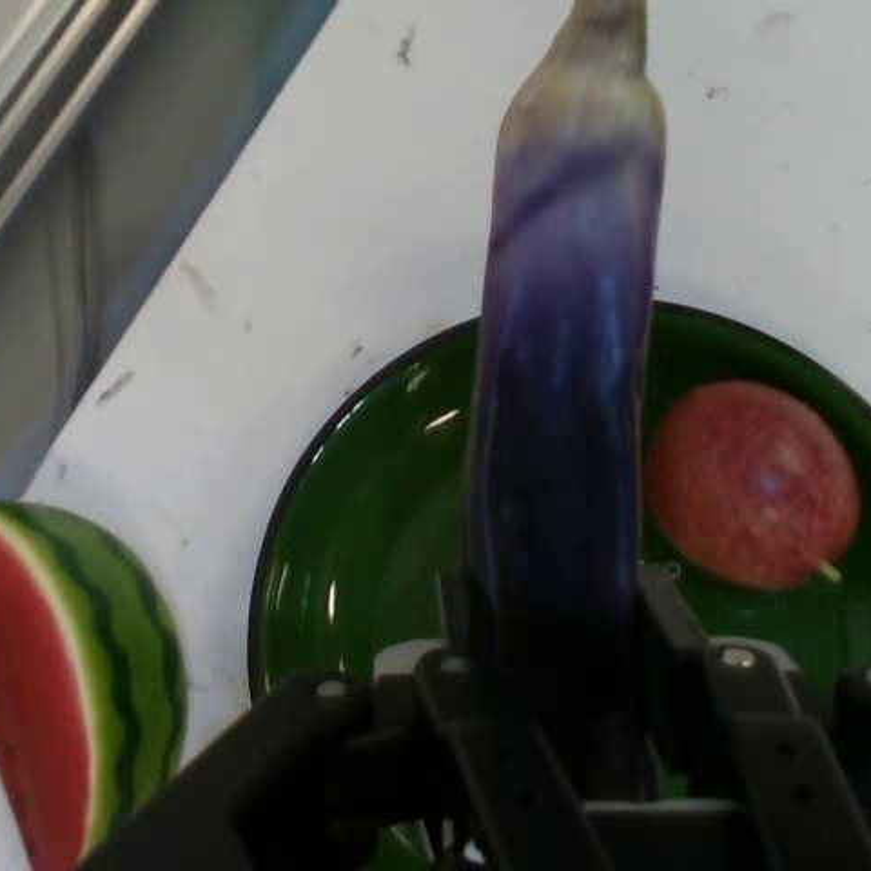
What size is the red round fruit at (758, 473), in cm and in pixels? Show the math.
Real span ~ 6.2 cm
Opposite edges: (709, 573), (797, 397)
Apparent span = sqrt((797 - 709)**2 + (573 - 397)**2) = 197 px
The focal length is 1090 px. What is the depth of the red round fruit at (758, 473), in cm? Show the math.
Distance from the camera = focal length * real span / apparent span = 1090 * 6.2 / 197 = 34.3 cm
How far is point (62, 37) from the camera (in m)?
0.514
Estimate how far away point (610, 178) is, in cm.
15.0
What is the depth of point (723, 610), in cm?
37.3
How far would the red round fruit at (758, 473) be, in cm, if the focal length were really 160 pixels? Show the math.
Distance from the camera = focal length * real span / apparent span = 160 * 6.2 / 197 = 5.0 cm
